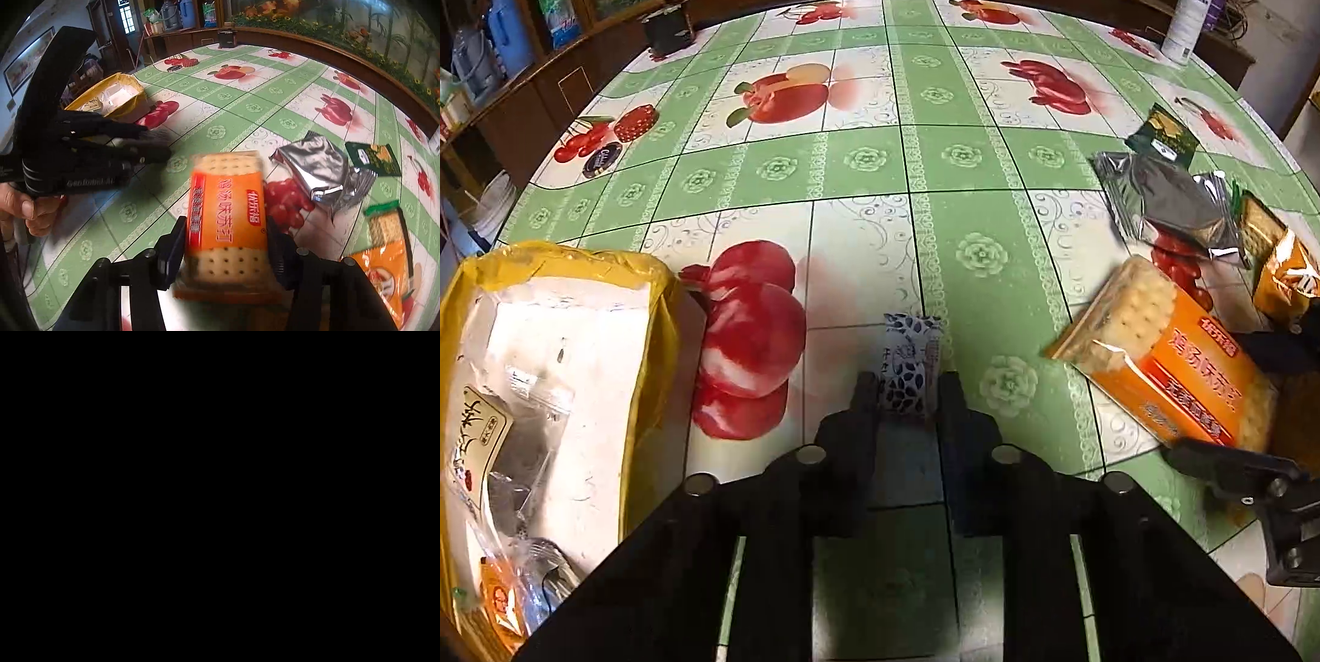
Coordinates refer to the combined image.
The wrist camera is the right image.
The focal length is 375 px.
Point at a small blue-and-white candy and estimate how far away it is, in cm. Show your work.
Location: (911, 368)
Opposite edges: (905, 415), (914, 314)
Apparent size = √((914 - 905)² + (415 - 314)²) = 101 px
Actual size ≈ 3.7 cm
Distance from the camera = focal length × actual size / apparent size = 375 × 3.7 / 101 = 13.7 cm
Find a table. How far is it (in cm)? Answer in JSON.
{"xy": [974, 174], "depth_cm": 18.7}
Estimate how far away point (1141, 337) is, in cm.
11.5
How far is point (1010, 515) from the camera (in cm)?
6.2
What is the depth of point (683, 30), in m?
0.295
